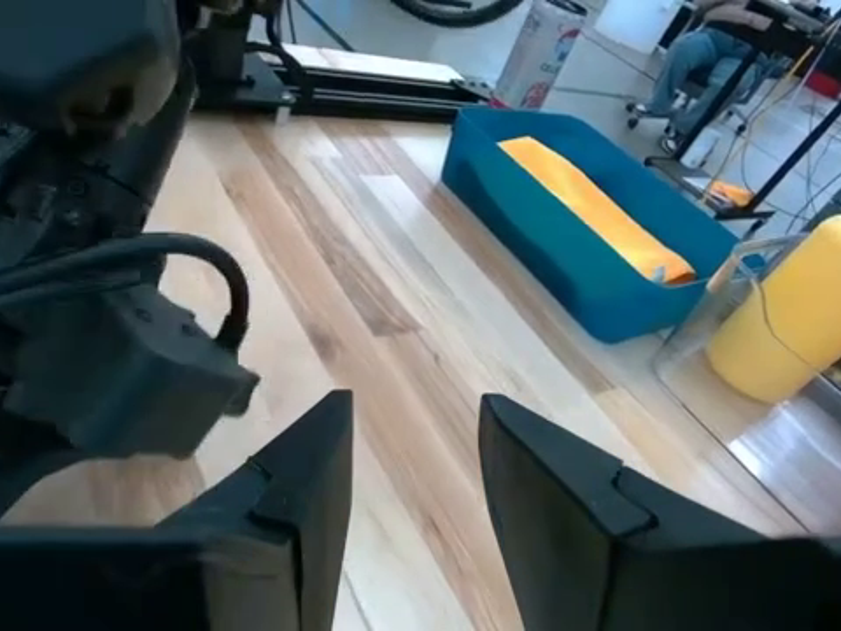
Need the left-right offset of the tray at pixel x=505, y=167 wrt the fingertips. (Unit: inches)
4.2 in right
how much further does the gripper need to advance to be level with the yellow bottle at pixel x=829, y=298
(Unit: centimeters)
about 27.1 cm
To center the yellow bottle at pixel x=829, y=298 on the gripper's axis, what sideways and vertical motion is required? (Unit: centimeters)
30.6 cm right, 6.8 cm down
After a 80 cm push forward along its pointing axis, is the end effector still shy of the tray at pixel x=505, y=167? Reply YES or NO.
NO
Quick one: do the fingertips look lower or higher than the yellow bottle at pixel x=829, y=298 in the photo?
lower
